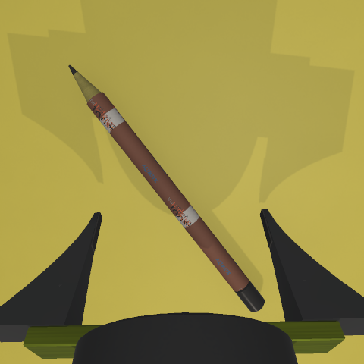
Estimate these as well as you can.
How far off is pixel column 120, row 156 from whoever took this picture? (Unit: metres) Around 0.139 metres
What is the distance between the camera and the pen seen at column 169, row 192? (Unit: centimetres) Around 13.1 centimetres
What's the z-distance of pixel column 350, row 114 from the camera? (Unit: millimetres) Around 127 millimetres
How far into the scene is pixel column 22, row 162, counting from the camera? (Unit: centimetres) Around 14.3 centimetres
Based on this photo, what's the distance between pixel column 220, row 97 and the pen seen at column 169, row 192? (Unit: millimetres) Around 51 millimetres
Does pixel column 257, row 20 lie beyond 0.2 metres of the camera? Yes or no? No
